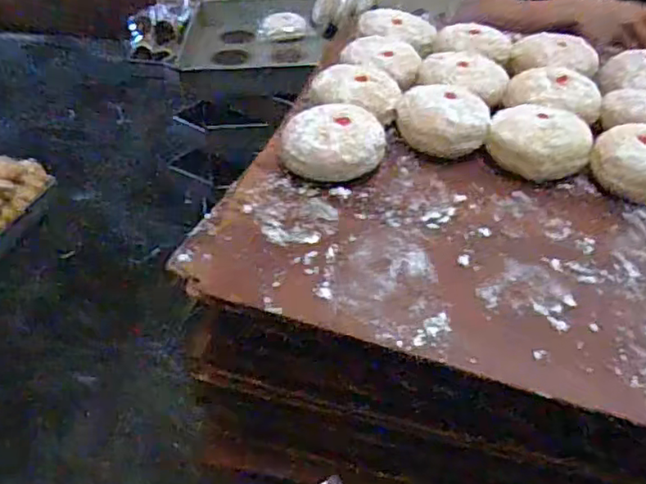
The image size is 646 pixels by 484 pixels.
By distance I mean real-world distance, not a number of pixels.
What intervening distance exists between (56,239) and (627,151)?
1.265 m

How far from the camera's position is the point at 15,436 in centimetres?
119.0

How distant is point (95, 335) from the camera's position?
1.439 meters

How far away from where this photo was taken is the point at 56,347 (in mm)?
1397

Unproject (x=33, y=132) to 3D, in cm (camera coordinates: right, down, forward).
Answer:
(-86.4, -32.6, 184.4)

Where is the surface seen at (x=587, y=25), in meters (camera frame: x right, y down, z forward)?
(0.406, -0.332, 0.959)

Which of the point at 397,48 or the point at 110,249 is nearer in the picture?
the point at 397,48

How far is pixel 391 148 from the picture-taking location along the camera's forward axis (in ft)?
1.910

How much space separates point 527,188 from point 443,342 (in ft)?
0.669

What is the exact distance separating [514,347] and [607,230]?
0.162m

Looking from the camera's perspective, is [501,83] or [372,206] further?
[501,83]

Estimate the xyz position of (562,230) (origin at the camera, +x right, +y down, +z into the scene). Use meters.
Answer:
(0.193, -0.010, 0.505)

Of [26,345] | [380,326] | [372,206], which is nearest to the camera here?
[380,326]

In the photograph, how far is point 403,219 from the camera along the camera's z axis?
0.506 meters

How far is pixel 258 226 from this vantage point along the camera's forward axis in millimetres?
488

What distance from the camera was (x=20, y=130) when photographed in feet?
6.067

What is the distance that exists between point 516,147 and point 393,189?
0.117m

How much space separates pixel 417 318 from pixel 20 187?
1261 millimetres

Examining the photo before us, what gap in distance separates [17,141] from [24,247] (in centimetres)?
58.0

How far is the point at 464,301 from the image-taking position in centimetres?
43.8

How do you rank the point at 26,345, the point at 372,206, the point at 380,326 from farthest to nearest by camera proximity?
the point at 26,345 > the point at 372,206 > the point at 380,326

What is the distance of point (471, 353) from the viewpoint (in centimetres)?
40.4

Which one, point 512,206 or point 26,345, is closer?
point 512,206
